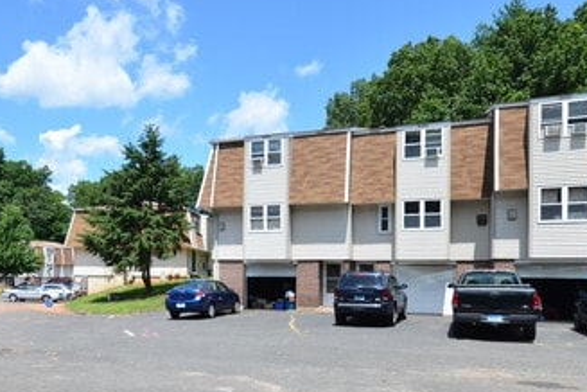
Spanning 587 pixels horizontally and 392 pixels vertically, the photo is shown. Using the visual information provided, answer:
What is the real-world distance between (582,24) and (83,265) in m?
42.2

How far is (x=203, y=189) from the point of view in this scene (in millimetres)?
30746

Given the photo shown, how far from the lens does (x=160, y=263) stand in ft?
152

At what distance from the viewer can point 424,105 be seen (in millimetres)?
41957

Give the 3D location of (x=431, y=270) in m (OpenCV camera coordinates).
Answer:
(6.22, 3.46, 27.00)

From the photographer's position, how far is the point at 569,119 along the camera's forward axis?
952 inches

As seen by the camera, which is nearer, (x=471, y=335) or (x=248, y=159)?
(x=471, y=335)

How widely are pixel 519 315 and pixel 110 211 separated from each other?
2239cm

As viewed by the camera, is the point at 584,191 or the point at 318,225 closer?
the point at 584,191

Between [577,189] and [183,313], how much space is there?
16.6m

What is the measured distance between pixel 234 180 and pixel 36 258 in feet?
132

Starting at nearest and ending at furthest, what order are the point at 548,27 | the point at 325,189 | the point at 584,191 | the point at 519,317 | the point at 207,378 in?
the point at 207,378
the point at 519,317
the point at 584,191
the point at 325,189
the point at 548,27

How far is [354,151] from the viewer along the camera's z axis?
28987mm

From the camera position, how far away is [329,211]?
28.6 metres

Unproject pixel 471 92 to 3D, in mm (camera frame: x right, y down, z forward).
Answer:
(11460, -6649, 39736)

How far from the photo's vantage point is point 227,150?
30.8m

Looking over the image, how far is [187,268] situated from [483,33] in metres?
33.4

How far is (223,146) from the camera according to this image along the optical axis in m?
30.8

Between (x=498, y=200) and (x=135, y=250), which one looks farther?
(x=135, y=250)

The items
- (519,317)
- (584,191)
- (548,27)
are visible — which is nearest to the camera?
(519,317)

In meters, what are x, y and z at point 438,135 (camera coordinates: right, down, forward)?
(6.48, -2.66, 27.24)

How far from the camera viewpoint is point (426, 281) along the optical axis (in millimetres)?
26934

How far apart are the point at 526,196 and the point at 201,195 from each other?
1555 centimetres
